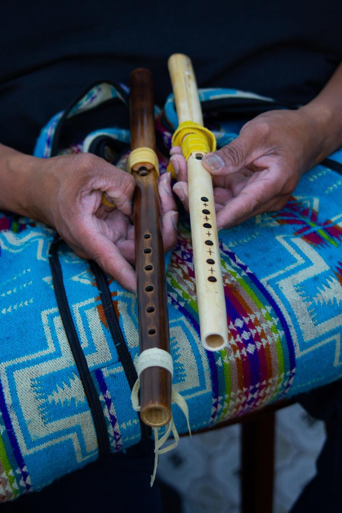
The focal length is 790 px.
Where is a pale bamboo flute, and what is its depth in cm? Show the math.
Pixel: (201, 213)
Edges: (178, 53), (217, 348)
Size in the image = sqrt((217 - 178)^2 + (348 - 53)^2) = 298 px
Actual size: about 36.5 cm
Distance from the camera = focal length * actual size / size in the image = 790 * 36.5 / 298 = 96.8 cm
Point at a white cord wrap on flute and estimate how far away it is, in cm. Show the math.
Pixel: (176, 398)
Edges: (151, 486), (153, 347)
Size in the image = sqrt((153 - 151)^2 + (486 - 347)^2) = 139 px
Actual size: about 15.1 cm
Distance from the camera = focal length * actual size / size in the image = 790 * 15.1 / 139 = 85.8 cm
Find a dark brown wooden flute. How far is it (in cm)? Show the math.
Pixel: (150, 258)
Edges: (140, 68), (158, 425)
Size in the image = sqrt((158 - 140)^2 + (425 - 68)^2) = 357 px
Actual size: about 43.4 cm
Distance from the camera = focal length * actual size / size in the image = 790 * 43.4 / 357 = 96.0 cm
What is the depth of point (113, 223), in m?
1.070
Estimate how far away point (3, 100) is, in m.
1.242
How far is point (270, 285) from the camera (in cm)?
102.9
